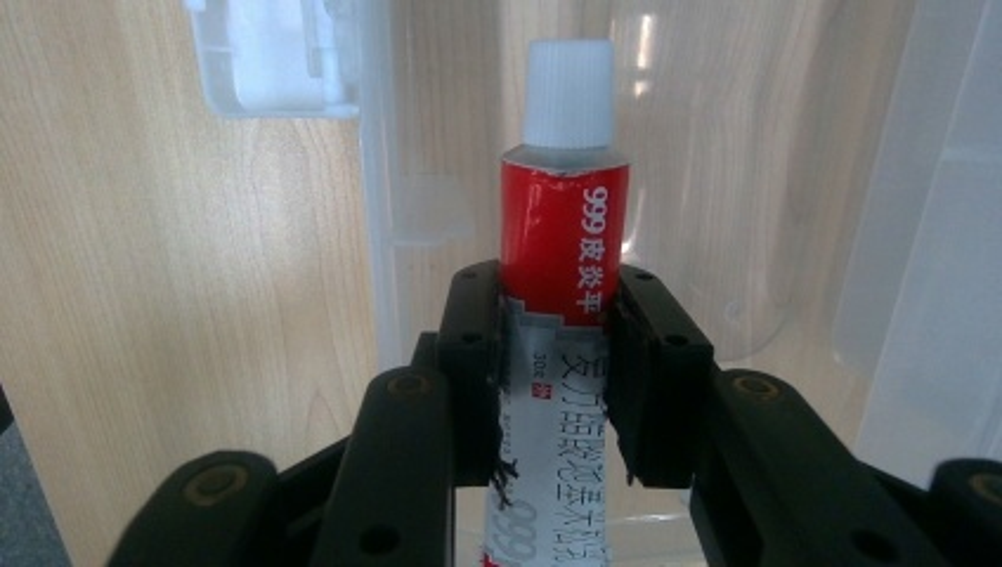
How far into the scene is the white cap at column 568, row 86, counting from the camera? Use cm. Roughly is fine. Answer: 8
